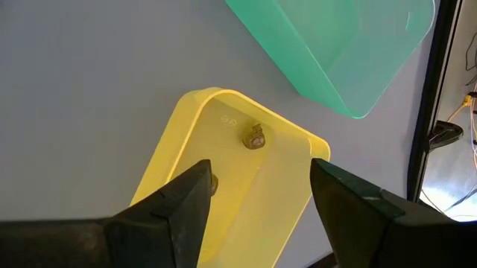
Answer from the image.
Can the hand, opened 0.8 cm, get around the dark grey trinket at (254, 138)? no
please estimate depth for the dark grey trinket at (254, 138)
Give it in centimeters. 22 cm
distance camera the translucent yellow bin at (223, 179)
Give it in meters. 0.24 m
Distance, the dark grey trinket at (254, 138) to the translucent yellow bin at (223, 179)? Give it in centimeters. 5 cm
